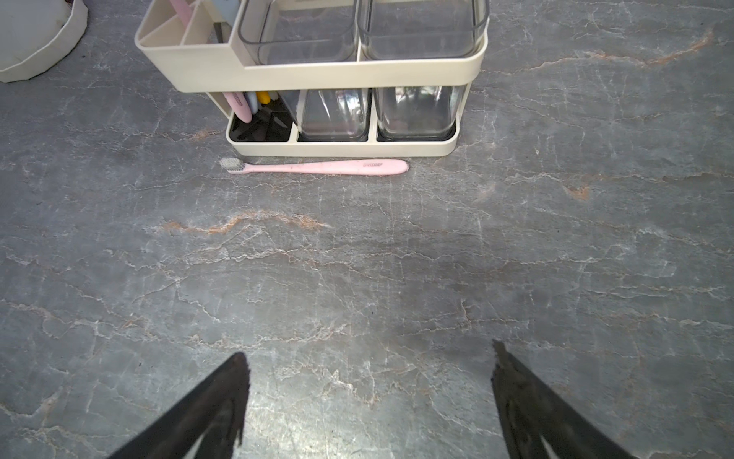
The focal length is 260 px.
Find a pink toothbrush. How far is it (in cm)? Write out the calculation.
Position in the image: (355, 166)
Edges: (221, 166), (408, 167)
Apparent size = √((408 − 221)² + (167 − 166)²) = 187 px
True size ≈ 18.3 cm
Depth = focal length × true size / apparent size = 260 × 18.3 / 187 = 25.4 cm
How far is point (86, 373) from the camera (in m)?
0.222
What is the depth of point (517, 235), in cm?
21.7
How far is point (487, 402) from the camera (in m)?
0.184
